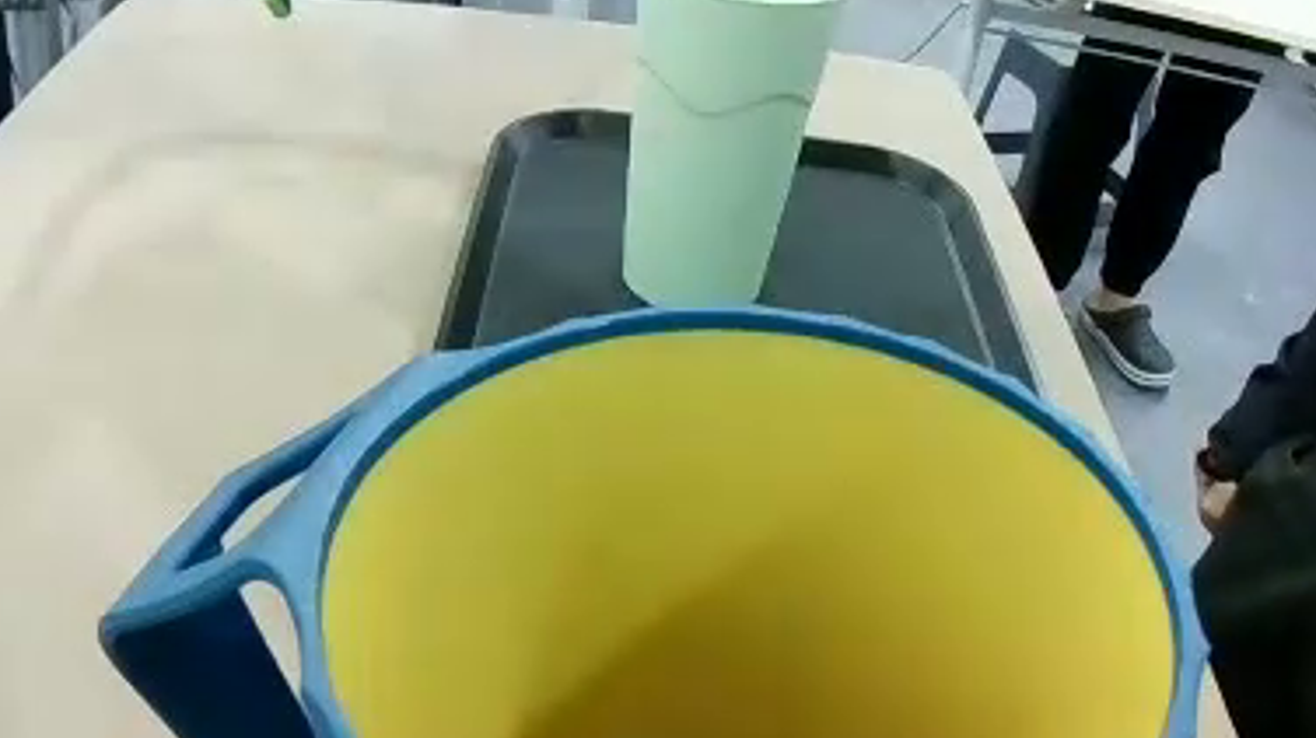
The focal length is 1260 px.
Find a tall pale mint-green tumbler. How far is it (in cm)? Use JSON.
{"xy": [733, 5], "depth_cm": 47.4}
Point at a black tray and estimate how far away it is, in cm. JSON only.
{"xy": [880, 243], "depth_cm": 65.8}
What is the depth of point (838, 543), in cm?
13.5
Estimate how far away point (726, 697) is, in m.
0.148
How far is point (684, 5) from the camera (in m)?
0.481
